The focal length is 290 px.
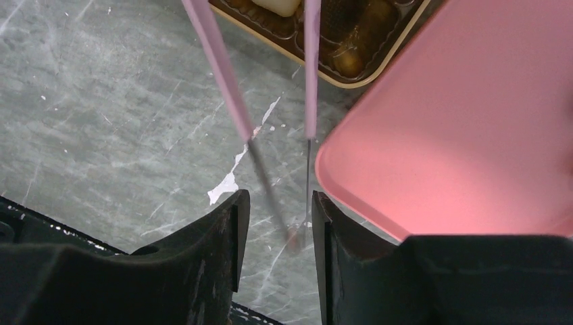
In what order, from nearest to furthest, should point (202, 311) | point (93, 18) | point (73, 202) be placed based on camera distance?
point (202, 311) < point (93, 18) < point (73, 202)

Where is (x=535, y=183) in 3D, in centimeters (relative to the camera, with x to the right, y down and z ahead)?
(20.0, 1.9, 23.7)

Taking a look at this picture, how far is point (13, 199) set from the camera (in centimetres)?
26.5

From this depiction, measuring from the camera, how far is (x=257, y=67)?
20.6 cm

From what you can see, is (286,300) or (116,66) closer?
(116,66)

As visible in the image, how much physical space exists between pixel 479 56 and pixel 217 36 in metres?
0.18

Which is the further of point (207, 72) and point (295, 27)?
point (207, 72)

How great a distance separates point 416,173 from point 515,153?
0.249 ft

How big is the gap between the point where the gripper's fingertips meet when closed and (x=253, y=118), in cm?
9.3

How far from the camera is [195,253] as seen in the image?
0.239ft

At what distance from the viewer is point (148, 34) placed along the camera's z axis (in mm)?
198

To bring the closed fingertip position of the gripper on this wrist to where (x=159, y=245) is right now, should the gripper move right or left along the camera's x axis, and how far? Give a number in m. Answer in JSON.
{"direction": "left", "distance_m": 0.031}

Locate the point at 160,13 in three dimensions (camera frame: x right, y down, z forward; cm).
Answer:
(-8.7, -9.7, 19.2)

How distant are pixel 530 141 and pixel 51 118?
372 mm

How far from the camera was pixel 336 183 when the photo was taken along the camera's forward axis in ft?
0.80

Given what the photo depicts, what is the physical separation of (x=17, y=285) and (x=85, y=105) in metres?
0.24

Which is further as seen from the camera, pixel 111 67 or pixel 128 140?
pixel 128 140

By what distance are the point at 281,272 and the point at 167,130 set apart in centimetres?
17.5

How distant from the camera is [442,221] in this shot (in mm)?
259

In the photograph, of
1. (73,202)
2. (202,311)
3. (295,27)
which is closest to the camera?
(202,311)

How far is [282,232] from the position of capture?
0.894 feet

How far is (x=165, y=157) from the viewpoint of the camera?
24.1 cm

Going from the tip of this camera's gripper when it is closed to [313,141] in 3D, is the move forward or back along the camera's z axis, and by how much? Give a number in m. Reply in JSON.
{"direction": "forward", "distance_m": 0.081}

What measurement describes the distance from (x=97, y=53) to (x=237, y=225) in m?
0.17

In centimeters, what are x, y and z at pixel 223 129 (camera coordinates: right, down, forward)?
(-5.3, -2.4, 22.8)

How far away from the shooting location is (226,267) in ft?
0.33

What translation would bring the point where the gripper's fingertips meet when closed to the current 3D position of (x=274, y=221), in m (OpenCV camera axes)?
(-0.010, 0.036, 0.117)
